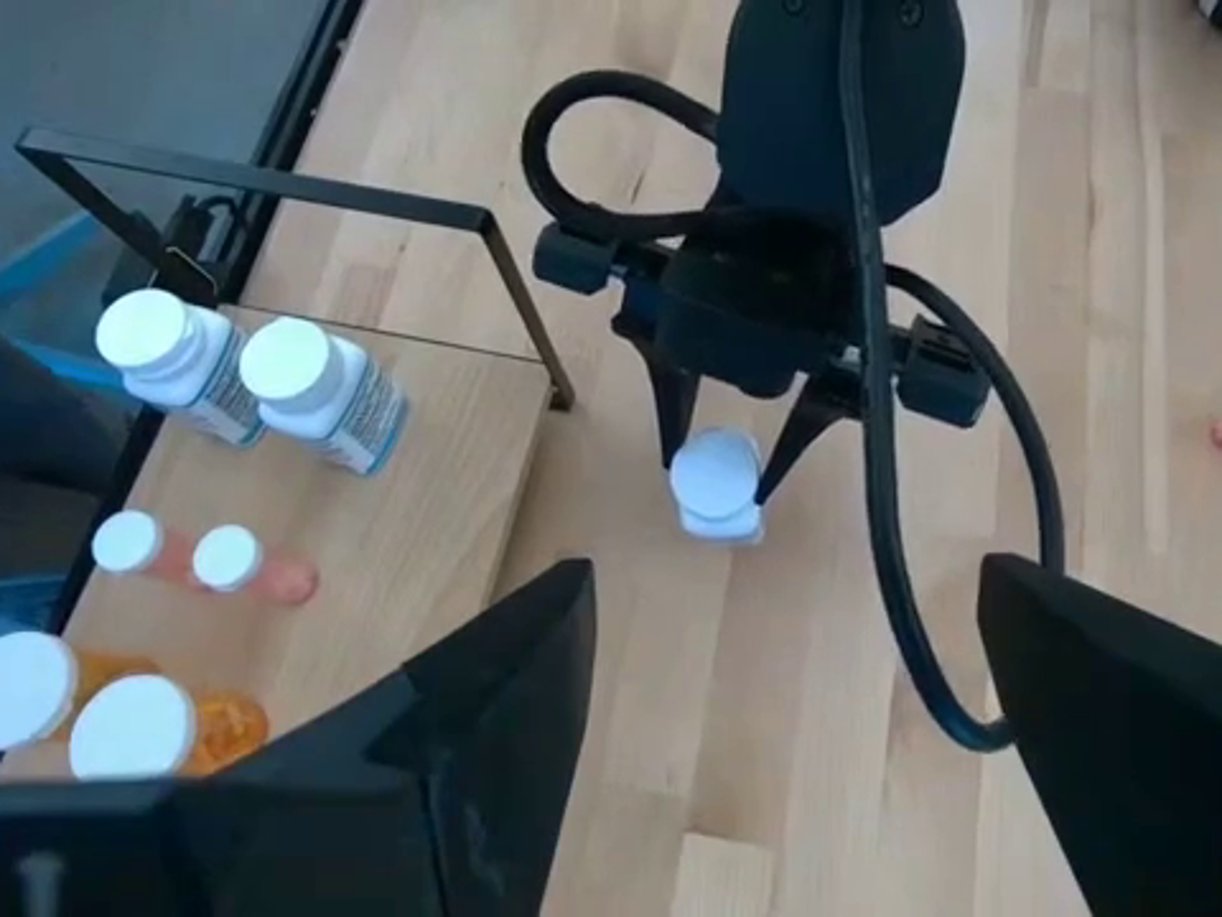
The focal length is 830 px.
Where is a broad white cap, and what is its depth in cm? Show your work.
Position in the image: (19, 676)
Edge pixels: (14, 635), (14, 747)
Size in the image = 747 - 635 = 112 px
Physical size ≈ 4.5 cm
Distance from the camera = focal length * physical size / size in the image = 830 * 4.5 / 112 = 33.3 cm
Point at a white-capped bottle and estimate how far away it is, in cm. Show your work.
Position in the image: (171, 342)
Edge pixels: (165, 408), (212, 312)
Size in the image = sqrt((212 - 165)^2 + (408 - 312)^2) = 107 px
Physical size ≈ 5.0 cm
Distance from the camera = focal length * physical size / size in the image = 830 * 5.0 / 107 = 38.8 cm
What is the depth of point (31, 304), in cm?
142.5
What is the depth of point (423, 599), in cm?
40.3
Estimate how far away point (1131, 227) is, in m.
0.517
